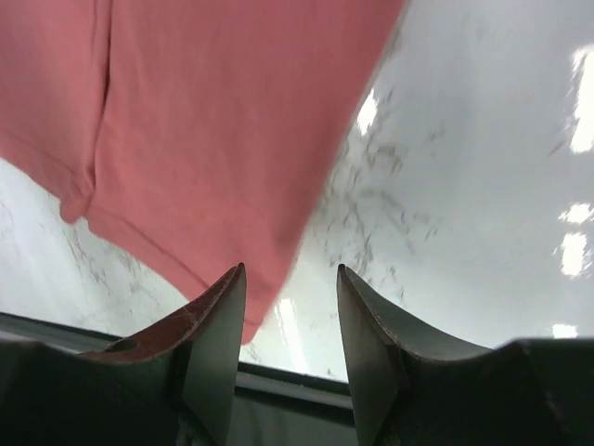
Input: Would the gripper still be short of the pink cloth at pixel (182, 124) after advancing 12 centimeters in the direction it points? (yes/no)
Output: no
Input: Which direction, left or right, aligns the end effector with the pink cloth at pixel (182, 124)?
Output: left
